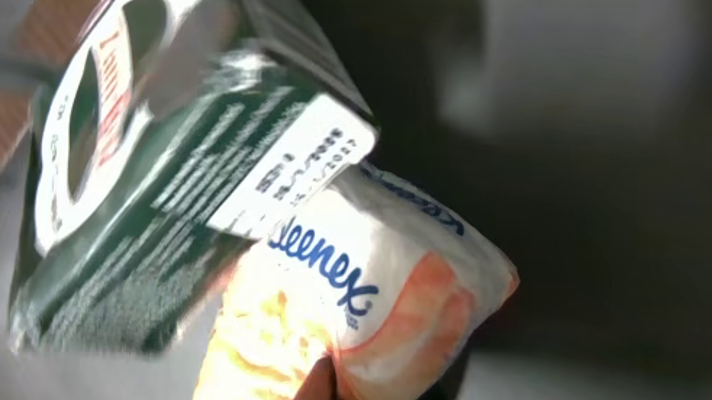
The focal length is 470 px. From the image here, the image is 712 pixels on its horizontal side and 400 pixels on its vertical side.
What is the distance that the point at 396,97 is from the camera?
9.6 cm

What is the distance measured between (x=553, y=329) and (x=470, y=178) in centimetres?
3.3

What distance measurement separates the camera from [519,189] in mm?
89

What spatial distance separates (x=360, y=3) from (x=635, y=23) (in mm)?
50

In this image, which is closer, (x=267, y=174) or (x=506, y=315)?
(x=267, y=174)

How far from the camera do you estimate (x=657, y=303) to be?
8.2 centimetres

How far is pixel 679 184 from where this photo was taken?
0.079 metres

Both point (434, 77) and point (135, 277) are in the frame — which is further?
point (434, 77)

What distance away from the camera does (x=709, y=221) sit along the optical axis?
0.256 ft

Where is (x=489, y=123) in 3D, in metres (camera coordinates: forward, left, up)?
(0.090, -0.025, 0.014)

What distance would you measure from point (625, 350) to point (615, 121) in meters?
0.042

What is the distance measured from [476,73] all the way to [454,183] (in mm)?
21

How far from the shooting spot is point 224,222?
6.6cm

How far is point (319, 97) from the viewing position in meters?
0.057

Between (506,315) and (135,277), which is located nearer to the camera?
(135,277)

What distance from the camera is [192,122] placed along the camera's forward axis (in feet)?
0.183

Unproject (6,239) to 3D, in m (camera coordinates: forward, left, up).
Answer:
(0.136, 0.101, -0.012)

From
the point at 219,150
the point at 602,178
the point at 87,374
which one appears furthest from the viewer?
the point at 87,374

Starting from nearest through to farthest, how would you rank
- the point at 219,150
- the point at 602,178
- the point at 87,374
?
the point at 219,150 < the point at 602,178 < the point at 87,374

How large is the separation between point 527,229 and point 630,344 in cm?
2.8

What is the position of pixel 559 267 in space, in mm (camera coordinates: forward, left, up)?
(88, -38, -13)

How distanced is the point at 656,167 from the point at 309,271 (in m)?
0.062

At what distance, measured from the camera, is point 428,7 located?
0.092m
